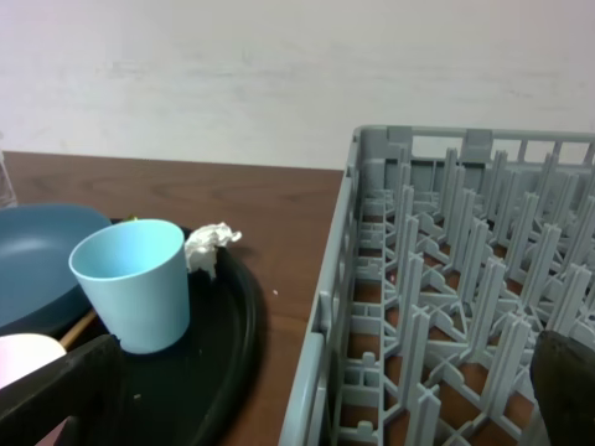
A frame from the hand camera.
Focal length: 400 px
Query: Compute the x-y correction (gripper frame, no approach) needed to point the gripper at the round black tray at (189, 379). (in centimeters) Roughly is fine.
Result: left 10; down 16
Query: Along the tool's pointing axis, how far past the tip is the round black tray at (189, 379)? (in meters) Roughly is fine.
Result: 0.14
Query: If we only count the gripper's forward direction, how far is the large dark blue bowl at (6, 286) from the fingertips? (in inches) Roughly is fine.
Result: 10
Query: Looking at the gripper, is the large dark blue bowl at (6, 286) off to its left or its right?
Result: left
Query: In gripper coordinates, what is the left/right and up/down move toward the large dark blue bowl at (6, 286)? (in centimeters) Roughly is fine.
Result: left 30; down 14
